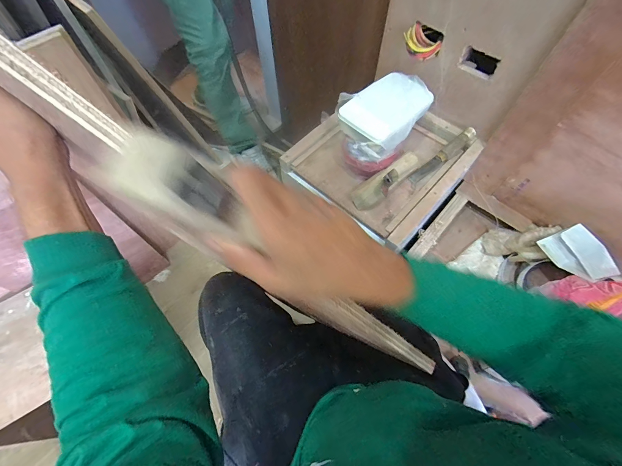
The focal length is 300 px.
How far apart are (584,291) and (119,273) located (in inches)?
30.63

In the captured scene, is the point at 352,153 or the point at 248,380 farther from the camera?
the point at 352,153

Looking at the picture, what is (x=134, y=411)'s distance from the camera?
23.8 centimetres

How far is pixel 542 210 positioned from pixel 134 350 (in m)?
0.889

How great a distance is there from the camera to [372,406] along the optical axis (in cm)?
41.7

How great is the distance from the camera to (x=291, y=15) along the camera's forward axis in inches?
36.85

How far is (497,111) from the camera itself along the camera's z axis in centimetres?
66.5

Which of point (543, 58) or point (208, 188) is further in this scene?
point (543, 58)

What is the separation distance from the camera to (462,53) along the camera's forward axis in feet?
2.112

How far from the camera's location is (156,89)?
0.903m

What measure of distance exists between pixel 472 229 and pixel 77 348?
875 mm

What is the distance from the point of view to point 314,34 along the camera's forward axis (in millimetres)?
928

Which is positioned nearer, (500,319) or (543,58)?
(500,319)

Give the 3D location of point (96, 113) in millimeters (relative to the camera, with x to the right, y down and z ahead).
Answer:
(-158, -88, 217)

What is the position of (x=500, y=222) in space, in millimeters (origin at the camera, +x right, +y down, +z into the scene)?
(516, -29, 806)

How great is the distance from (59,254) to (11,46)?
0.154m

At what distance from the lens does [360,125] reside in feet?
2.105

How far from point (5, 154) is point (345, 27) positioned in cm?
86.0

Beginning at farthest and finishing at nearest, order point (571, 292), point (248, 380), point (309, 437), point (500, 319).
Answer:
point (571, 292) → point (248, 380) → point (309, 437) → point (500, 319)

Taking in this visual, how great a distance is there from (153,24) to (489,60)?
1.359 meters

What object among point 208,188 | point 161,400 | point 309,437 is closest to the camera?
point 208,188

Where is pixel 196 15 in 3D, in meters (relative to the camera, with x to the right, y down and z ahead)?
(-0.315, -0.598, 0.814)

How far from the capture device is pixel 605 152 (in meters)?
0.563
